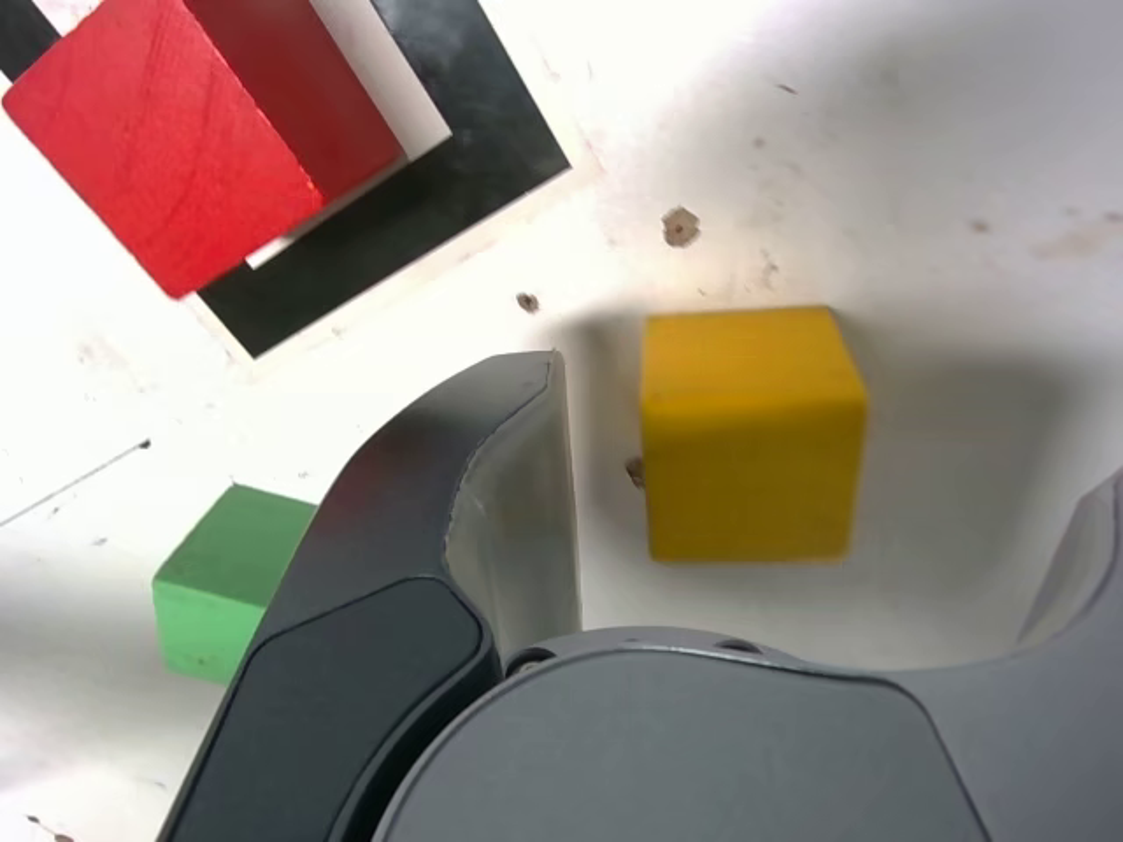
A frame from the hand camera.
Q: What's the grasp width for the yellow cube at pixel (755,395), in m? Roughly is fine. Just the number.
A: 0.04
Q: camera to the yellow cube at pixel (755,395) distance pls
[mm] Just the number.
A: 126
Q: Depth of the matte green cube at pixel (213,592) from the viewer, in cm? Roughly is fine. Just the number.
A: 17
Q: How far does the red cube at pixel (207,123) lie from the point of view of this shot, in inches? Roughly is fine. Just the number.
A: 4
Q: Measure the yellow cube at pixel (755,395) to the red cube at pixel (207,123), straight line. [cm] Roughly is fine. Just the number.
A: 10
